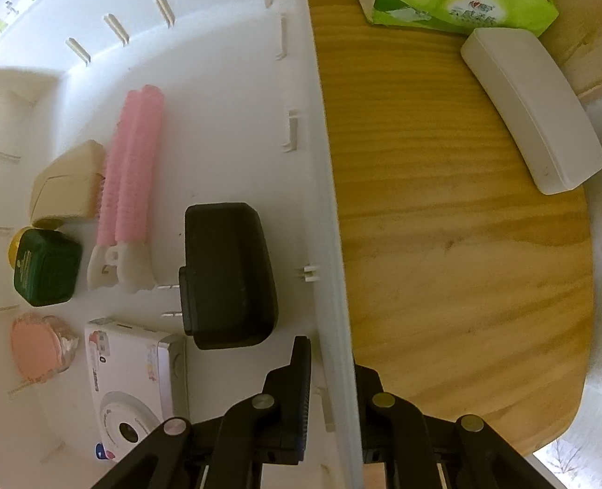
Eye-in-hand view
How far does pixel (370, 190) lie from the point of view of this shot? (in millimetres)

133

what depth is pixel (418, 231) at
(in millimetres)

131

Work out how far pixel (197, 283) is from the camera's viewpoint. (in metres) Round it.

0.11

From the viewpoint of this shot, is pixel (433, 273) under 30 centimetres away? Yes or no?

yes

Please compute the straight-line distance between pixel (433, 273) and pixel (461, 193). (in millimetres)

45

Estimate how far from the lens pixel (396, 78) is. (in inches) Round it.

5

